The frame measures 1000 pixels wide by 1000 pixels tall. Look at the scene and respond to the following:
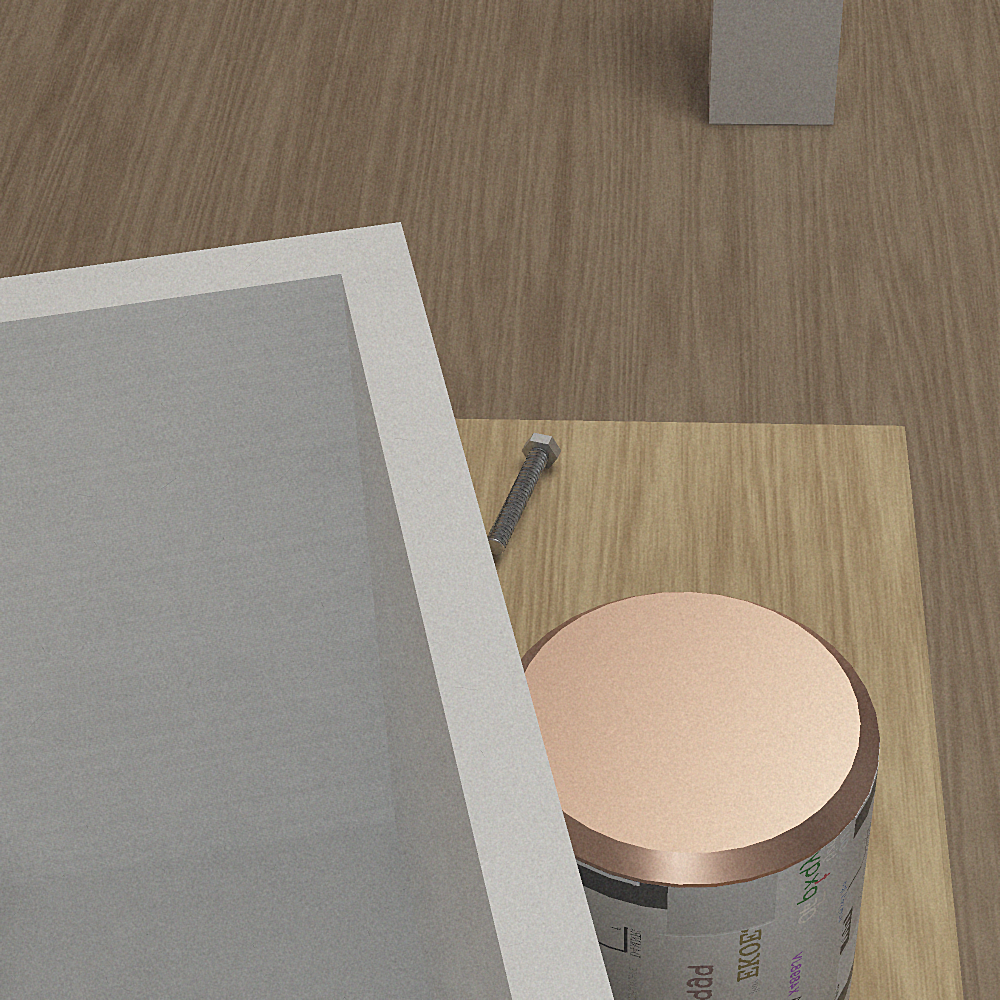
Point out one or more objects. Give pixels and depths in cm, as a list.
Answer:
- can (711, 794): 42.4 cm

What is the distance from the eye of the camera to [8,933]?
0.54 meters

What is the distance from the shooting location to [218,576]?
49.2cm

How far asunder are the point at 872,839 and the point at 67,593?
0.20m

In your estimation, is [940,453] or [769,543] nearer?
[769,543]

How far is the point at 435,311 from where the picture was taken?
178.5 cm

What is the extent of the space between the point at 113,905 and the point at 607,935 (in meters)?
0.16

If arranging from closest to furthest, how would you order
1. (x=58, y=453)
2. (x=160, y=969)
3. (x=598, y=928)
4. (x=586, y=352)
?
(x=598, y=928) < (x=58, y=453) < (x=160, y=969) < (x=586, y=352)

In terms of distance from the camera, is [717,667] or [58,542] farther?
[58,542]

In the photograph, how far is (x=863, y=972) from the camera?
526 millimetres

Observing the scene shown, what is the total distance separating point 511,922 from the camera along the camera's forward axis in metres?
0.33

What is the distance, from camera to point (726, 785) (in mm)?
425

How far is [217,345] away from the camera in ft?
1.48

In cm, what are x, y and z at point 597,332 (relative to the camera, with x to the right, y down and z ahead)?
(7.5, -12.8, 176.0)

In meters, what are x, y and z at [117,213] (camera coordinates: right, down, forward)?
(-0.315, -0.236, 1.892)

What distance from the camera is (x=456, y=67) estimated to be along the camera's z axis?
80.17 inches

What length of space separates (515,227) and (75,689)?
4.538 ft

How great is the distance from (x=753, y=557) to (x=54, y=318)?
0.25 m
